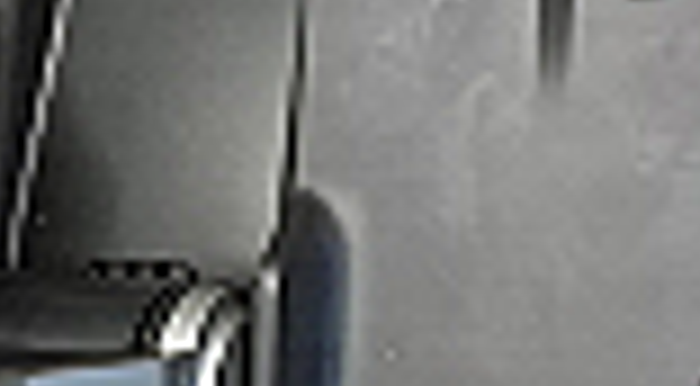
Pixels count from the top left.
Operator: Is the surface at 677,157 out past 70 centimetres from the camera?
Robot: no
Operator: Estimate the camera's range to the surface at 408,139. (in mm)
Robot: 419 millimetres
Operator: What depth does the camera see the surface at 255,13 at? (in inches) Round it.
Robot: 20 inches
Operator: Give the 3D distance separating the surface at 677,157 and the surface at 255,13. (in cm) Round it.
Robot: 26 centimetres
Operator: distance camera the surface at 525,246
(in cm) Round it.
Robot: 40 centimetres
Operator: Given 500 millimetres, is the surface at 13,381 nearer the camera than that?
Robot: yes
